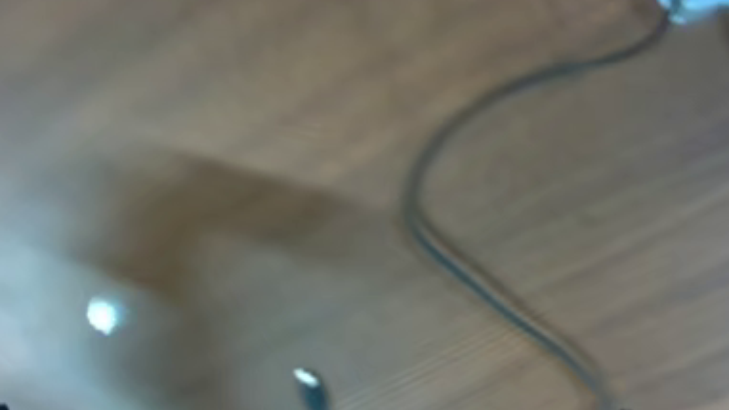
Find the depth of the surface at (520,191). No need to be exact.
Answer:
39 cm
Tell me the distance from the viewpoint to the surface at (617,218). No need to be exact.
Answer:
38 cm
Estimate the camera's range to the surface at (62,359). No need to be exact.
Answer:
44 cm
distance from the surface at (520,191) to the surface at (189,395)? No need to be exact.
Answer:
26 cm
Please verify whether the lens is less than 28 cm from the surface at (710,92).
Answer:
no
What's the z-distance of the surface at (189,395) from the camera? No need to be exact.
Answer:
42 cm
